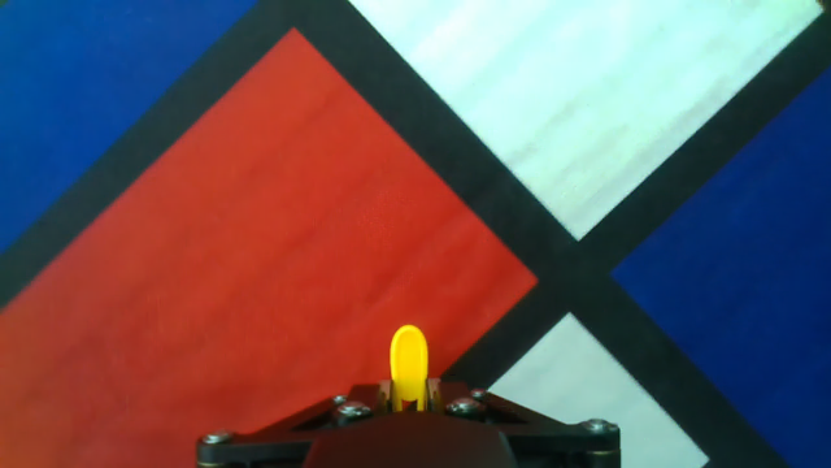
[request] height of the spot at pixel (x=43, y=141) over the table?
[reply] approx. 0.0 centimeters
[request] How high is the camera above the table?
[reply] approx. 27.8 centimeters
